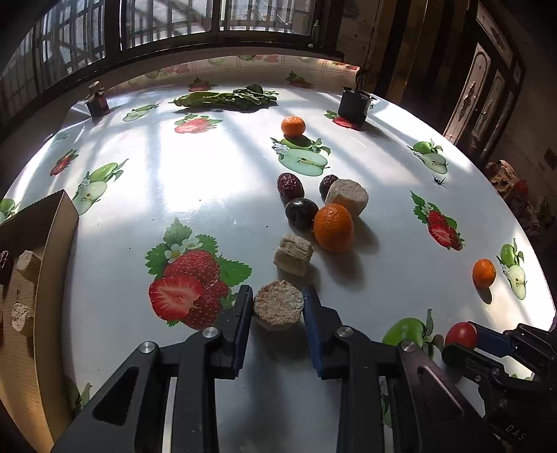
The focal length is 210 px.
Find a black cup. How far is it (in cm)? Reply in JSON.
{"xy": [353, 102], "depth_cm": 31.8}
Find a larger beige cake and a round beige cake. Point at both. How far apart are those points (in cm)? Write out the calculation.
Larger beige cake: at (346, 197), depth ≈ 16.0 cm
Round beige cake: at (277, 302), depth ≈ 11.4 cm
Offset across the image ≈ 8.6 cm
Depth offset = 16.0 − 11.4 = 4.6 cm
Distance = √(offset across the image² + depth offset²) = √(8.6² + 4.6²) = 9.8 cm
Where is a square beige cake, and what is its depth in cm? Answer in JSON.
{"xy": [293, 254], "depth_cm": 13.3}
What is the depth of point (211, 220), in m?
0.17
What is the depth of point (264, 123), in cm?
28.8
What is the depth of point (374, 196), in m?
0.21
